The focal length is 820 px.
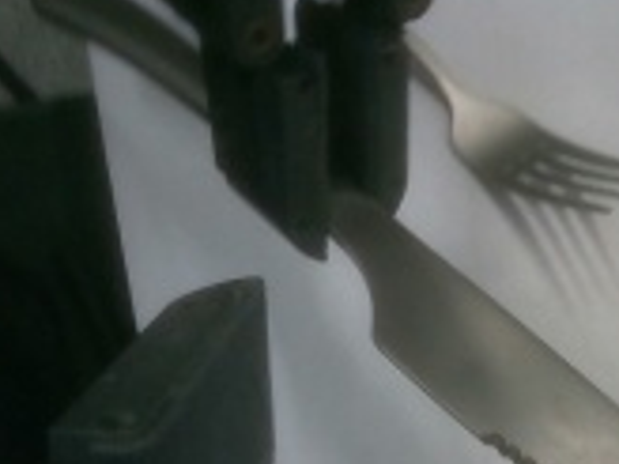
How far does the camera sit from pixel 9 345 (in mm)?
259

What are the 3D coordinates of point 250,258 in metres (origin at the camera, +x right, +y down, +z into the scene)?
(-0.014, 0.007, 0.210)

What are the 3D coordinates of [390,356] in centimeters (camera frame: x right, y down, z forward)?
(1.4, 2.0, 13.4)

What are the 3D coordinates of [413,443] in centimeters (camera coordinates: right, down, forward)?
(2.3, 4.7, 18.1)

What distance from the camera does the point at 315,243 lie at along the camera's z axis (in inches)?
6.20

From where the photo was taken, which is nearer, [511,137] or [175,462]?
[175,462]

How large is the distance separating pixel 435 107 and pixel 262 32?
108mm

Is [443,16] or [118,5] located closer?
[118,5]

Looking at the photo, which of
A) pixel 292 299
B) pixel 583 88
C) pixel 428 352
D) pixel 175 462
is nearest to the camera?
pixel 175 462

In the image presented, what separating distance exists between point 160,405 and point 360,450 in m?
0.117

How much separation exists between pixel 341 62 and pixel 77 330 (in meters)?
0.155

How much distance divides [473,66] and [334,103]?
93 millimetres

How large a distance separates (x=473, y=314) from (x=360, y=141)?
4.1 cm

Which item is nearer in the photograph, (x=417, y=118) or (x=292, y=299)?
(x=292, y=299)

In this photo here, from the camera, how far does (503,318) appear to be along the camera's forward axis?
133 millimetres

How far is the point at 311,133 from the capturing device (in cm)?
14.3

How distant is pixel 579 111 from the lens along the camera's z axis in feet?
0.731

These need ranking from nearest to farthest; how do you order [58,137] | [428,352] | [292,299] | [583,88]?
[428,352]
[292,299]
[583,88]
[58,137]

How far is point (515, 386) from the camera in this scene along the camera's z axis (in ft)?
0.409

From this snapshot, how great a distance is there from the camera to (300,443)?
18.4 cm

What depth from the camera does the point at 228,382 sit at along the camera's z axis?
0.084 metres

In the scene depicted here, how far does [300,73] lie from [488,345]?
0.175 ft

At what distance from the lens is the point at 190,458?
7.4 centimetres
